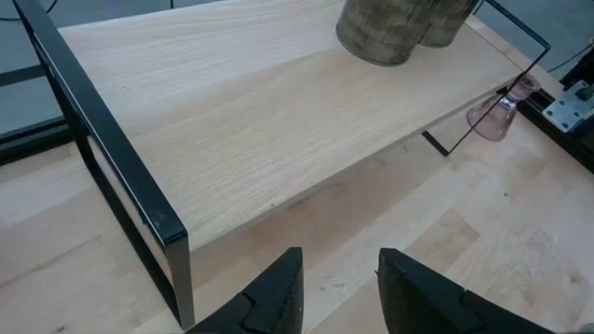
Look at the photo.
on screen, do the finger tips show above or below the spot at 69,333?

above

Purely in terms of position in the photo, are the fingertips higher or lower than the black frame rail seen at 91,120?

lower

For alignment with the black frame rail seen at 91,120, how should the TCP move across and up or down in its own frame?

left: 119 millimetres / up: 33 millimetres

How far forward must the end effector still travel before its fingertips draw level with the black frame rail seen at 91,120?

80 millimetres

